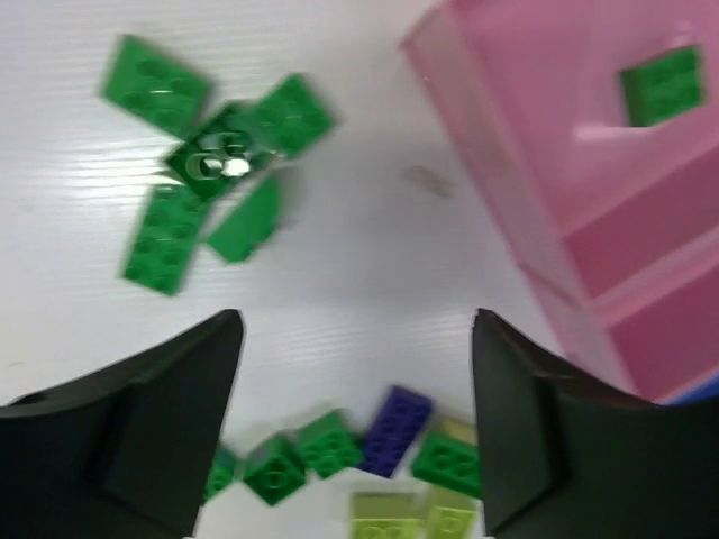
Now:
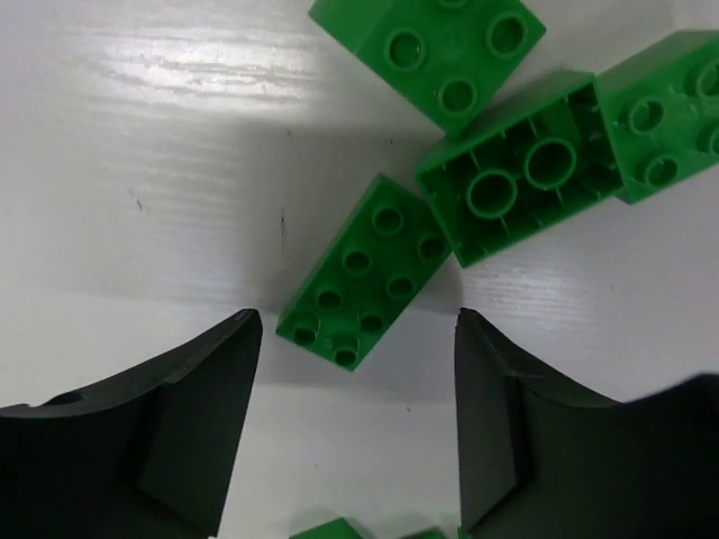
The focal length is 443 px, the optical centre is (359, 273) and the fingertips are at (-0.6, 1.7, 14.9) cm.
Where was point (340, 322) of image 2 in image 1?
[153, 260]
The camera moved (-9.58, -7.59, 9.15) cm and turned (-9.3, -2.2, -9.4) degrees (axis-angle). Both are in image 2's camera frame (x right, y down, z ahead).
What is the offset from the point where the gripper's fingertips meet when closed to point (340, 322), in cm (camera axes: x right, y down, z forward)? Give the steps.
In image 1: (153, 260)
Lens distortion: small
With the camera's turn undone = (153, 260) rotated by (9.3, 2.2, 9.4) degrees = (179, 156)
Disparity in y = 156 - 322 = -166 px
Pixels from centre = 156 - 273 = -117 px
Depth = (focal length × move down - pixels from centre × move ahead) / disparity = (443 × (-7.59) - (-117) × 9.15) / (-166) = (-3362.37 - (-1070.55)) / (-166) = -2291.82 / (-166) = 13.8 cm
Right of the camera = (x - centre x) × depth / focal length = (340 - 359) × 13.8 / 443 = -0.6 cm
Down from the camera = (y - centre y) × depth / focal length = (322 - 273) × 13.8 / 443 = 1.5 cm
From the fingertips = (right, down, depth) - fingertips = (-0.6, 1.5, 13.8) - (-0.6, 1.7, 14.9) = (0.0, -0.2, -1.1) cm
If I closed now, would that point be between the fingertips? yes
